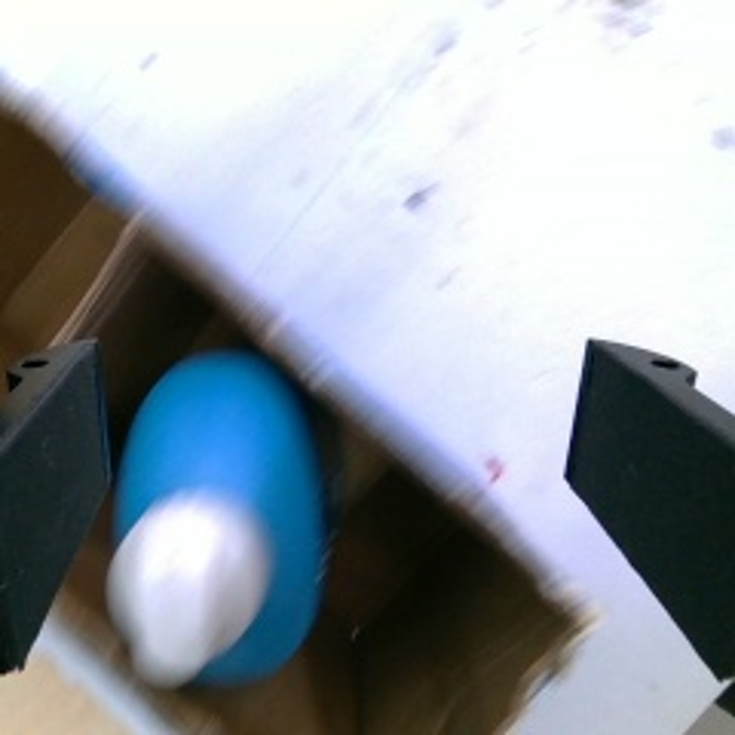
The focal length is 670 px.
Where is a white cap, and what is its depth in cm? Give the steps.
Pixel: (194, 558)
Edges: (131, 531), (237, 637)
Size in pixels = √((237 − 131)² + (637 − 531)²) = 150 px
Actual size ≈ 3.1 cm
Distance = focal length × actual size / size in pixels = 670 × 3.1 / 150 = 13.8 cm
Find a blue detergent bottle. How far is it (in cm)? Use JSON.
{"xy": [222, 500], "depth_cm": 14.9}
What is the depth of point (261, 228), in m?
0.34
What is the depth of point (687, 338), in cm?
31.0
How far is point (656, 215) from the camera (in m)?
0.31
